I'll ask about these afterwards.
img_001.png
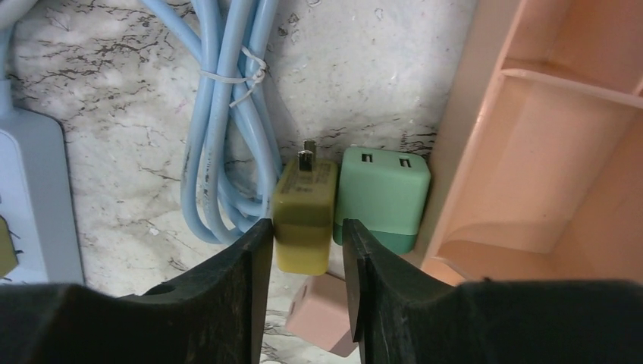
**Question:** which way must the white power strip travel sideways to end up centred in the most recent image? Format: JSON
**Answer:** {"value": "right"}

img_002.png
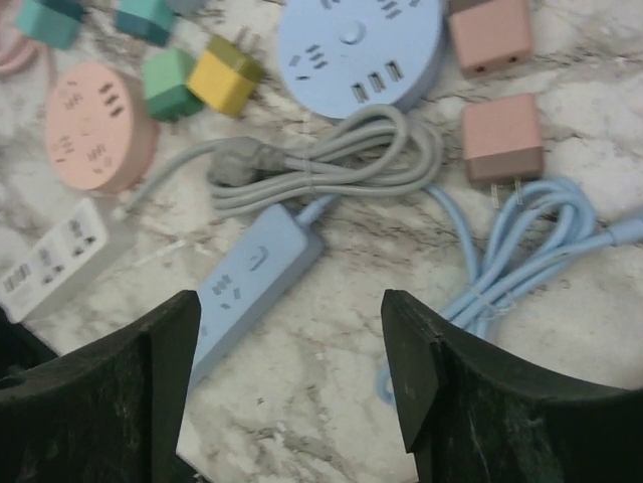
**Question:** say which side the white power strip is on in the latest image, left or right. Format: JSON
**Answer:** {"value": "left"}

